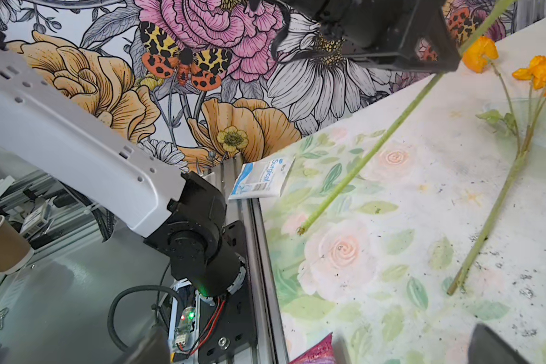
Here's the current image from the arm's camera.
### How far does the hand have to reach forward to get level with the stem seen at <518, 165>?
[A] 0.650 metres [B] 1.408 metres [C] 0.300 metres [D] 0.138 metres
C

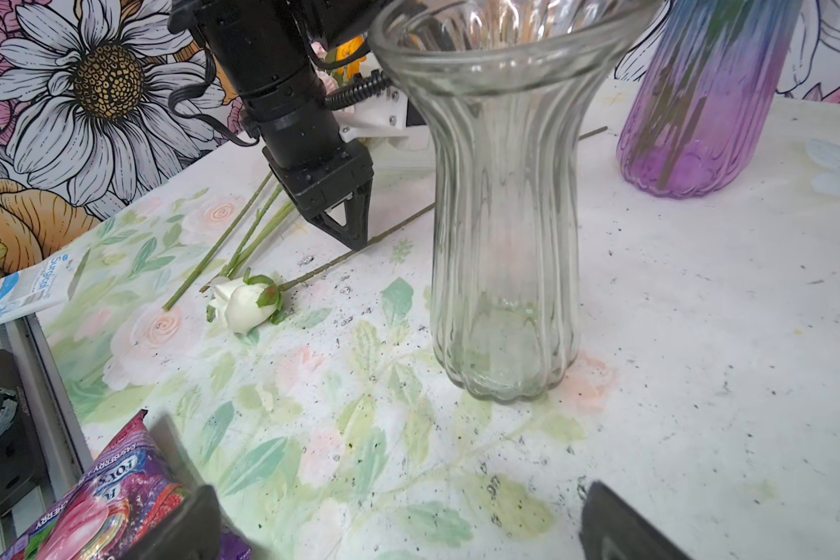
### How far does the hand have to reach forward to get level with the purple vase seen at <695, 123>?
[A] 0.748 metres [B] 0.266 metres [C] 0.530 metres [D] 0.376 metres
B

